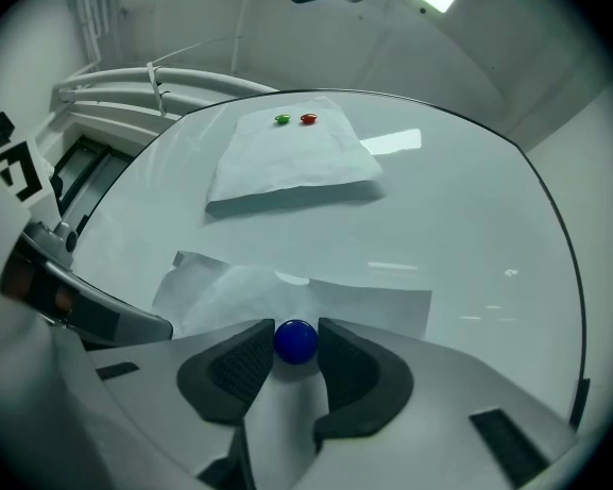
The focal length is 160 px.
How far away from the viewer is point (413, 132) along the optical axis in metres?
0.211

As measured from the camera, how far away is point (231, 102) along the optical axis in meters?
0.405

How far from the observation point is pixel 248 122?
0.886 feet

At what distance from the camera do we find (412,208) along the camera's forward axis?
14.2 cm

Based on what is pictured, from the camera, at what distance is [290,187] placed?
0.502 ft

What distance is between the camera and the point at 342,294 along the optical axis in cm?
11.3

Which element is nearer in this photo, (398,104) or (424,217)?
(424,217)

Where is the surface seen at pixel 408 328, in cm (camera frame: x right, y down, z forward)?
(7.1, 5.8, 9.5)

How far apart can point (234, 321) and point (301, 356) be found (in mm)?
55

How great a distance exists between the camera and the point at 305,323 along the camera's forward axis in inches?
4.44

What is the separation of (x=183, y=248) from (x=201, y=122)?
0.447 meters

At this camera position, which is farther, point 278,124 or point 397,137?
point 278,124

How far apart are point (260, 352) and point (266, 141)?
26.2cm

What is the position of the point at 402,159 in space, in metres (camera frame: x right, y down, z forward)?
(0.125, -0.109, 0.177)

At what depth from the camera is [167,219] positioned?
0.170 m

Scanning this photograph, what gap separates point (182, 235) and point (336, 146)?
0.221m

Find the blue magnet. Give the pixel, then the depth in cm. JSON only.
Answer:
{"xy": [295, 340], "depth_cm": 10.0}

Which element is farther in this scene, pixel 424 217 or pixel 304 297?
pixel 424 217
